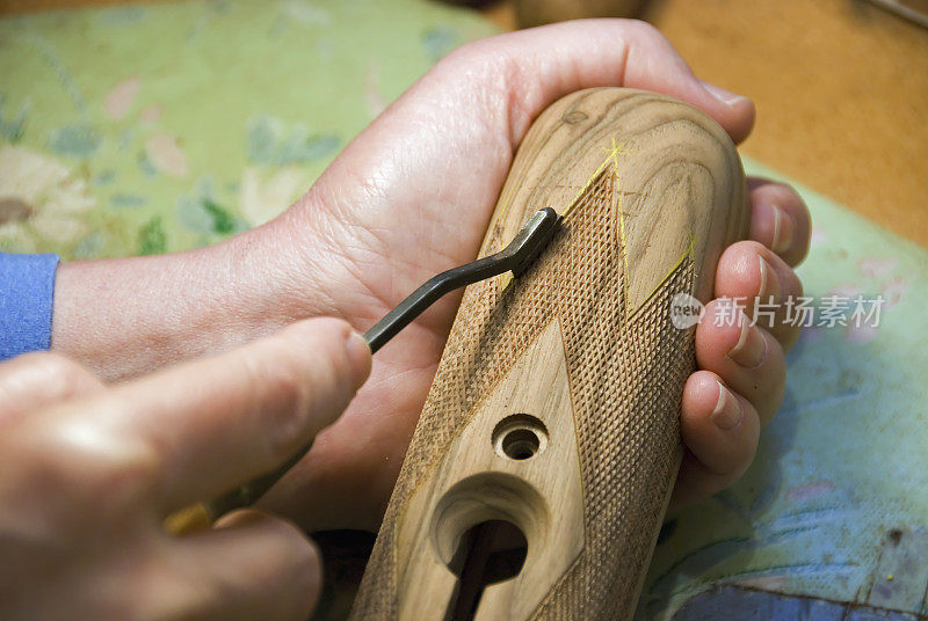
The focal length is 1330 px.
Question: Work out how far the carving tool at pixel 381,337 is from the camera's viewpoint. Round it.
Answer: About 28 cm.

